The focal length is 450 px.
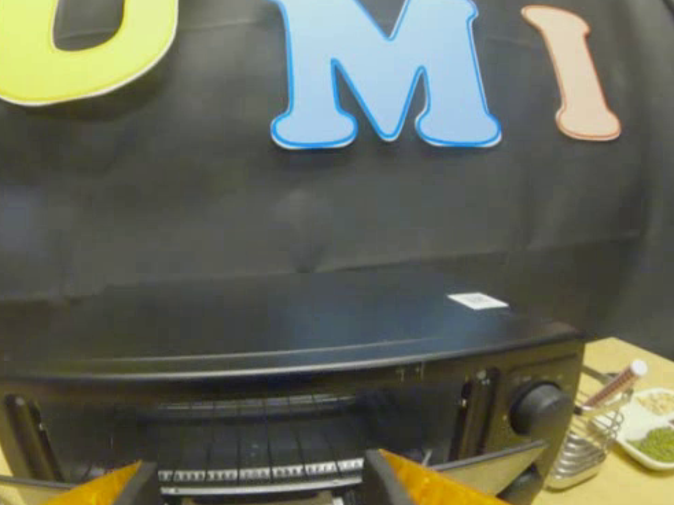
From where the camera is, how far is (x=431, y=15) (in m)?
0.599

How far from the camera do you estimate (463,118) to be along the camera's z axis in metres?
0.613

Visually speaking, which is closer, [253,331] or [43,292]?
[253,331]

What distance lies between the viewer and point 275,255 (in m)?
0.554

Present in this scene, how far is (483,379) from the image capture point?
22.8cm

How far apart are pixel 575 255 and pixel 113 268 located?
72.9 centimetres

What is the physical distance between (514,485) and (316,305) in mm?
202

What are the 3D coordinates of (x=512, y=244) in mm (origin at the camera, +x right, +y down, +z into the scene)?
(276, -16, 646)

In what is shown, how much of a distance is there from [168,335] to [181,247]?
0.298 metres

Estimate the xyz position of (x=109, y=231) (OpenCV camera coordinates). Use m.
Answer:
(-0.283, -0.033, 0.497)

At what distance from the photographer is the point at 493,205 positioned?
2.070 feet

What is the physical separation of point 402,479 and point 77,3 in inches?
28.25

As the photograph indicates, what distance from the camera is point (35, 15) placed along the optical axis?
1.428 feet

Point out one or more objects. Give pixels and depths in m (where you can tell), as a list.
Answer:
- oven (280,372): 0.199 m
- rack (260,441)

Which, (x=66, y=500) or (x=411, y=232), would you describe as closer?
(x=66, y=500)

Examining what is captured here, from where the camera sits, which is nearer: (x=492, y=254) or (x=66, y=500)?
(x=66, y=500)

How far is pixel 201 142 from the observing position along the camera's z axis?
52.1cm

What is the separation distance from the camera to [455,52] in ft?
1.998
